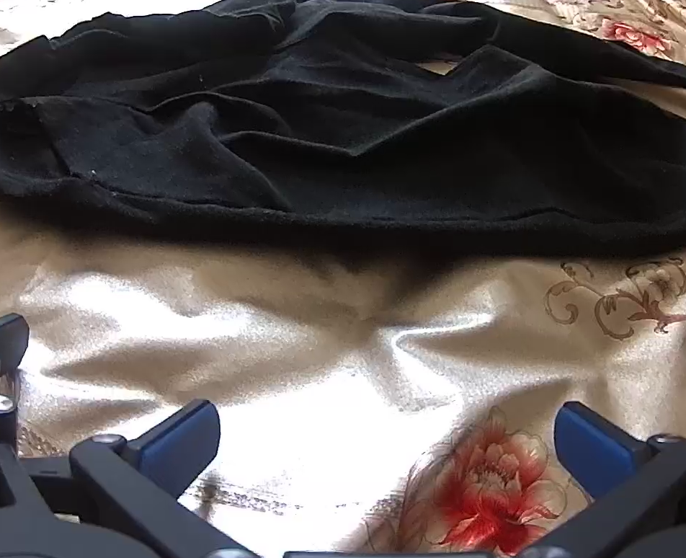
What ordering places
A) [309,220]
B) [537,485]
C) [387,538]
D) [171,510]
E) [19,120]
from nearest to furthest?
[171,510] → [387,538] → [537,485] → [309,220] → [19,120]

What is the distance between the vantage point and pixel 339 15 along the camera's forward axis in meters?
0.375

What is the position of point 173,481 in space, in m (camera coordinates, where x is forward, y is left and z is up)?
(0.096, 0.034, -0.039)

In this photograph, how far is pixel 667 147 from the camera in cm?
34.1

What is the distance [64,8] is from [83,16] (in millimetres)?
61

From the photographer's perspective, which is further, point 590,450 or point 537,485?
point 537,485

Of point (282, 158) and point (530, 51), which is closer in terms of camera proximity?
point (282, 158)

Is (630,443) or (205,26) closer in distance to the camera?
(630,443)

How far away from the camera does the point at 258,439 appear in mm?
163

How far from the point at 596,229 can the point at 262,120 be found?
196mm

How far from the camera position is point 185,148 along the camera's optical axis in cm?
26.9

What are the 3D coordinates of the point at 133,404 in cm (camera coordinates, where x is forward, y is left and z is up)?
(16.9, 7.2, -4.2)

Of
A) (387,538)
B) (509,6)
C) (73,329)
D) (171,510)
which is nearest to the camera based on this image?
(171,510)

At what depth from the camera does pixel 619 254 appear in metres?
0.242

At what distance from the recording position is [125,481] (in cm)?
7.1

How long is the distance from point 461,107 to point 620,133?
0.121 metres

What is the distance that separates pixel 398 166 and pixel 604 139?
14.0 cm

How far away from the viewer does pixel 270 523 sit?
0.447ft

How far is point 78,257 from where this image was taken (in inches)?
8.72

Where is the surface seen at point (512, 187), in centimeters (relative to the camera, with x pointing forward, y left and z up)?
(25.9, -8.5, 4.7)

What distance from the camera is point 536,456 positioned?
167 mm

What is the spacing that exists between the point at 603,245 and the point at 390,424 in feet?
0.481

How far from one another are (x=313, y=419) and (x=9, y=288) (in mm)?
148
